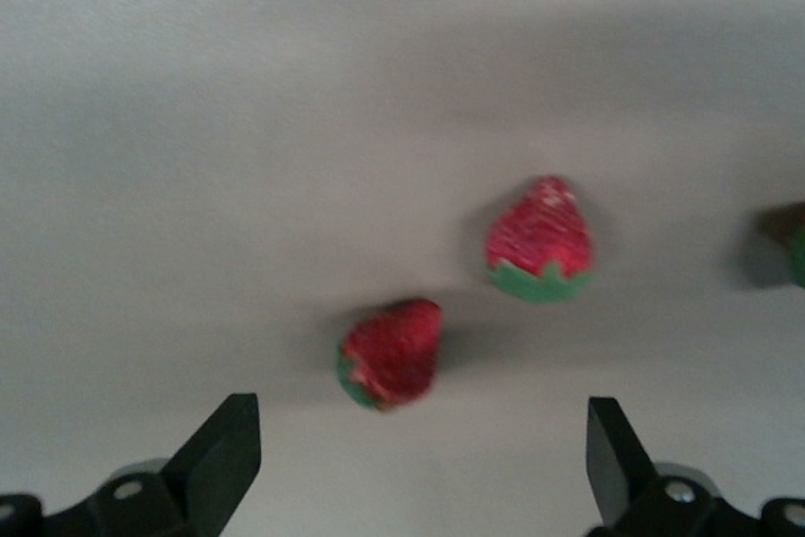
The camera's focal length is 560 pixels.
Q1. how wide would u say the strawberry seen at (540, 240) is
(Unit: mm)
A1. Something like 32 mm.

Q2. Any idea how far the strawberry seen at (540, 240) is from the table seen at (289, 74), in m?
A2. It comes to 0.087 m.

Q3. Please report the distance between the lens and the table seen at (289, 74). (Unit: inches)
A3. Its depth is about 6.4 in.

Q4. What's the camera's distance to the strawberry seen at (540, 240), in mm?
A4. The camera is 158 mm from the strawberry seen at (540, 240).

